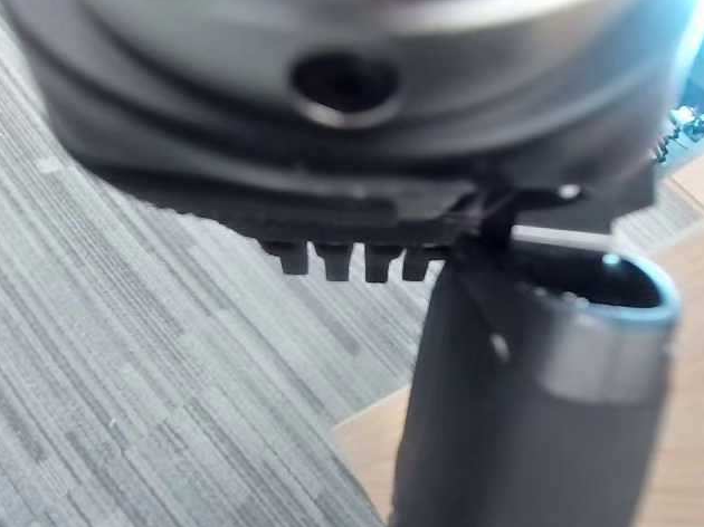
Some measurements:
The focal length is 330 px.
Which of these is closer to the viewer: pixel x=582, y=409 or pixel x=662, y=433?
Pixel x=582, y=409
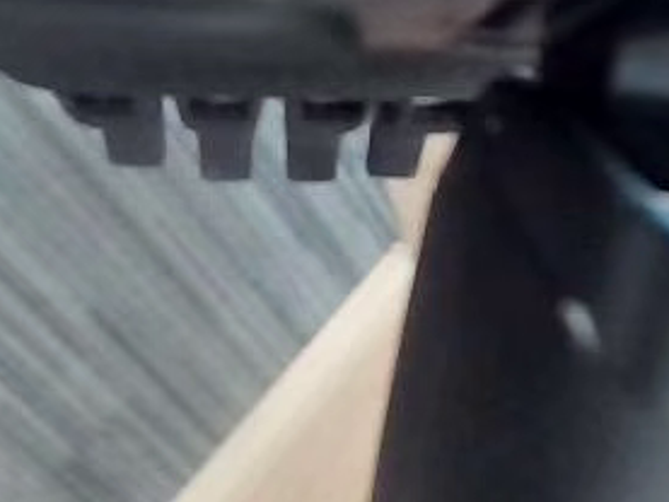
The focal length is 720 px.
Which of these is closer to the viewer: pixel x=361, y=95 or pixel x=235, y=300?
Pixel x=361, y=95
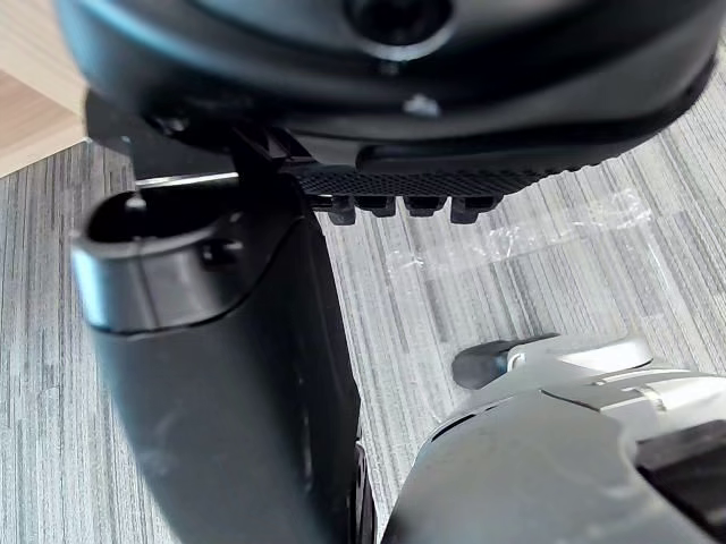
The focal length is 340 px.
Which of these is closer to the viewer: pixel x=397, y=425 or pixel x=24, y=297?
Pixel x=397, y=425
